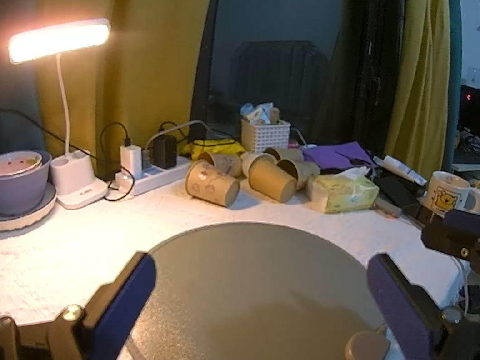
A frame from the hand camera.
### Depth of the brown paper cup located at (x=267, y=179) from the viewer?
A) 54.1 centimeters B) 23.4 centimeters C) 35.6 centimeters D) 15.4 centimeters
A

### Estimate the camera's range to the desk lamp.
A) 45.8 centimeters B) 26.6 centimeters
A

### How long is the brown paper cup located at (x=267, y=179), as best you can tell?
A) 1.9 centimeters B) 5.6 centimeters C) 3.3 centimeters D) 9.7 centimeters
D

